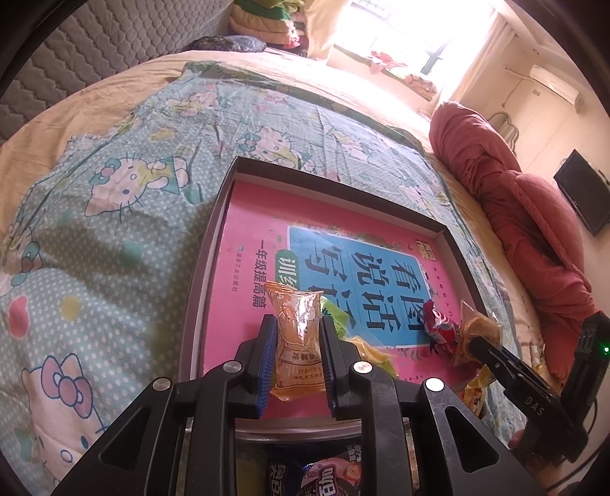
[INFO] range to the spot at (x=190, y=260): 16cm
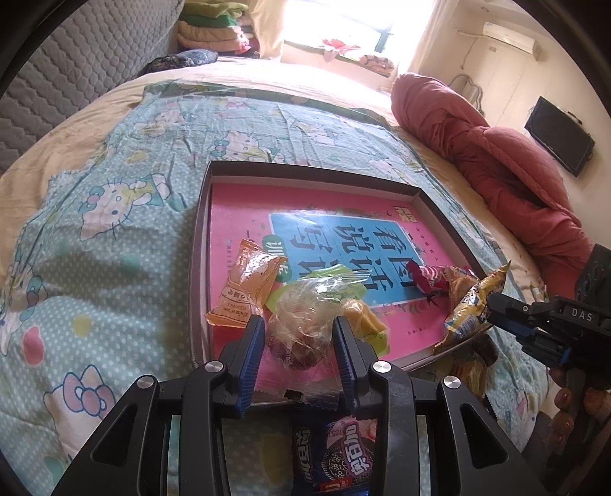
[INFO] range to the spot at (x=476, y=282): 20cm
